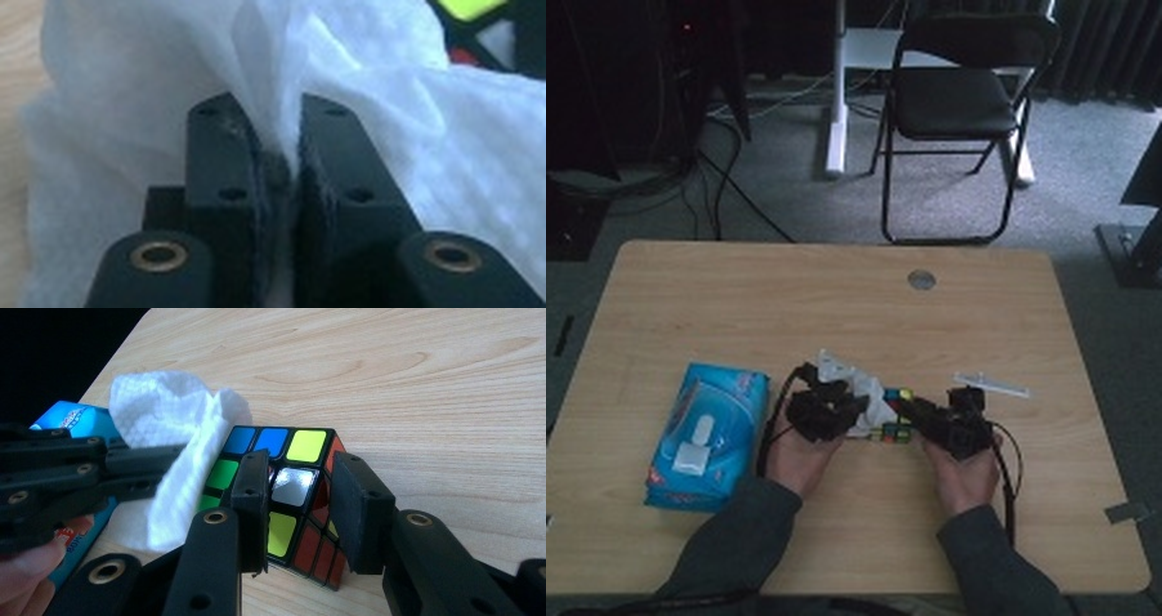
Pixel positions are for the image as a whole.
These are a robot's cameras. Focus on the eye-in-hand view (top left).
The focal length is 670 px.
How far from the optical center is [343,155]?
0.268 ft

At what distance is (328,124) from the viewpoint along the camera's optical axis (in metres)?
0.088

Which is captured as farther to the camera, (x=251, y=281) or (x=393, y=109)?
(x=393, y=109)

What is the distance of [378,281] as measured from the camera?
7.5 centimetres

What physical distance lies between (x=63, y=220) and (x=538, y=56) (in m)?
0.091

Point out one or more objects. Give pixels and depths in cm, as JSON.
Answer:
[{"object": "crumpled white tissue", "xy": [167, 23], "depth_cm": 8.7}]

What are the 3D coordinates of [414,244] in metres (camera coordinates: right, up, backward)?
(0.014, -0.009, -0.071)

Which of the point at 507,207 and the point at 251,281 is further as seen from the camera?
the point at 507,207

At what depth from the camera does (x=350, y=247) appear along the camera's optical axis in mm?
74

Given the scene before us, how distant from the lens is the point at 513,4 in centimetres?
12.1

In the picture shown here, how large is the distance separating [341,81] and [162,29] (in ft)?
0.084

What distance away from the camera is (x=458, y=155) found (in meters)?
0.095

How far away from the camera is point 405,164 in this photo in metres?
0.093

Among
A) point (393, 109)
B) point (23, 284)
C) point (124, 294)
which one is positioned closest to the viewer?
point (124, 294)

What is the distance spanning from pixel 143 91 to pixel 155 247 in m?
0.036

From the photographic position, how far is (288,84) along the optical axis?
8.3 centimetres

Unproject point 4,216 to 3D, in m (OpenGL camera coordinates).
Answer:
(-0.062, -0.015, -0.149)

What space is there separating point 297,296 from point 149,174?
0.108ft
